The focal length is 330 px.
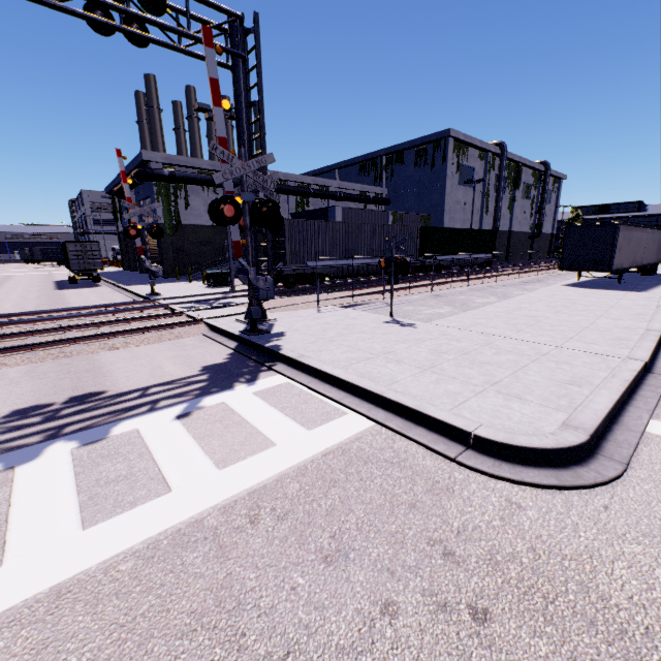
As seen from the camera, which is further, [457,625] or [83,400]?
[83,400]

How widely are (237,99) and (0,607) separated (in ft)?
38.1

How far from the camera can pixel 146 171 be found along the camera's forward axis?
27781mm

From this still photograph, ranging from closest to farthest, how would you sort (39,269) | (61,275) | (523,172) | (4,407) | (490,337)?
(4,407), (490,337), (61,275), (523,172), (39,269)

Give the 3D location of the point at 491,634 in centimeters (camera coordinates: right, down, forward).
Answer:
(115, 217, 236)

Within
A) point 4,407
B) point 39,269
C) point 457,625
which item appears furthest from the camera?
point 39,269

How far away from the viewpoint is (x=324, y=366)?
6.98m

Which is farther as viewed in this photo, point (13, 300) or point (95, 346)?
point (13, 300)

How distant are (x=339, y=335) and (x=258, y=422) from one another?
15.4ft

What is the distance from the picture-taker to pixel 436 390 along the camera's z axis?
5.75 meters

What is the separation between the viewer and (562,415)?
4.85 metres

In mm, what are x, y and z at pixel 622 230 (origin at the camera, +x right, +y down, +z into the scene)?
(16746, -5720, 18969)

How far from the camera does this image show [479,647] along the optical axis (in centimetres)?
229

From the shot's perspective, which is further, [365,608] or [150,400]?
[150,400]

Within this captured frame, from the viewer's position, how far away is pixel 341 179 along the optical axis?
53.5 meters

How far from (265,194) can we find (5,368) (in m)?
8.18

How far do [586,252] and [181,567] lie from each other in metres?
24.6

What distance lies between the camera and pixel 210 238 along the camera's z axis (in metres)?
33.2

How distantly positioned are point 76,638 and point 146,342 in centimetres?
867

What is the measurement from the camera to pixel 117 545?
311 centimetres

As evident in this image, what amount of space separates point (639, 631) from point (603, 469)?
1993 millimetres

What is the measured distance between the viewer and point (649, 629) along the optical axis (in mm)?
2375

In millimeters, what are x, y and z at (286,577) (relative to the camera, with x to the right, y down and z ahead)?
(-370, 2086, 2787)
